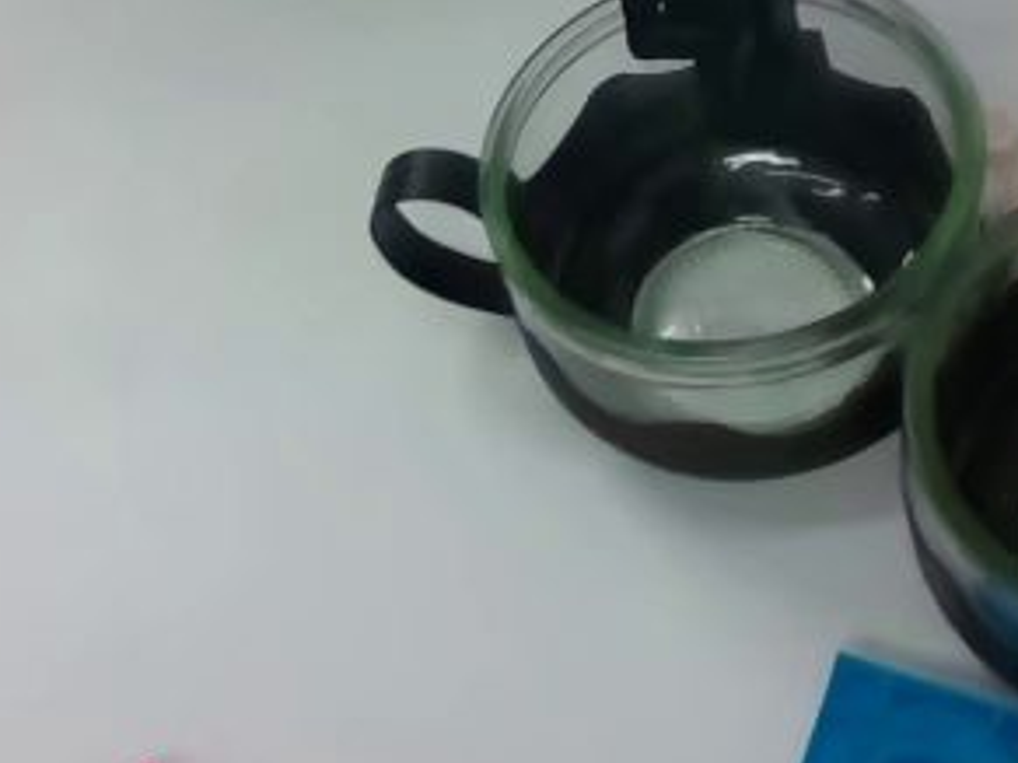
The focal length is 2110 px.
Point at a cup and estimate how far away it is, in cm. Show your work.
Location: (715, 267)
Endpoints: (543, 49), (900, 342)
Size in pixels = sqrt((900 - 543)**2 + (342 - 49)**2) = 462 px
Physical size ~ 7.3 cm
Depth = focal length * physical size / size in pixels = 2110 * 7.3 / 462 = 33.3 cm
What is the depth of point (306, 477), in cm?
36.0
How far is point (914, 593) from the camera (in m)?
0.325
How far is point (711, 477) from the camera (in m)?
0.340
